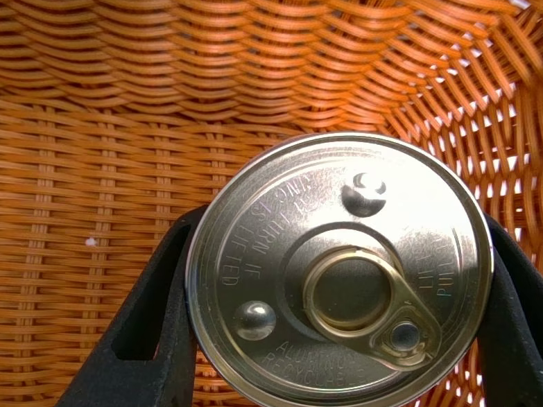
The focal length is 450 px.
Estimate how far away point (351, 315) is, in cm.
9.5
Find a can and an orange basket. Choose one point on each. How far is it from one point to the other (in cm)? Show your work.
Can: at (340, 265), depth ≈ 9.3 cm
Orange basket: at (60, 111), depth ≈ 18.2 cm
Gap across the image ≈ 11.9 cm
Depth gap = 18.2 - 9.3 = 8.9 cm
Total distance = sqrt(gap across the image^2 + depth gap^2) = sqrt(11.9^2 + 8.9^2) = 14.9 cm
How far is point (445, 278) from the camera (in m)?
0.10
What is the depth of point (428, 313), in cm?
9.6
